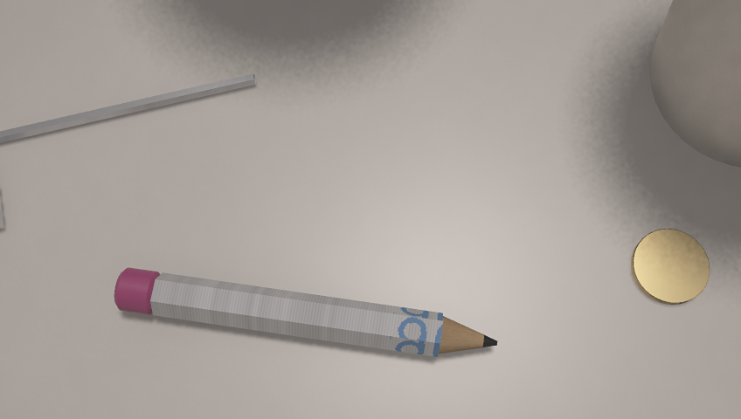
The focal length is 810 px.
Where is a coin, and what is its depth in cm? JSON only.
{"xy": [670, 266], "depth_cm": 19.9}
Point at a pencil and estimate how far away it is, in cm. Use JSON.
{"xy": [294, 313], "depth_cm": 18.8}
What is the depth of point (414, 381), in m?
0.193
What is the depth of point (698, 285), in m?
0.197
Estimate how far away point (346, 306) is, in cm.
18.9
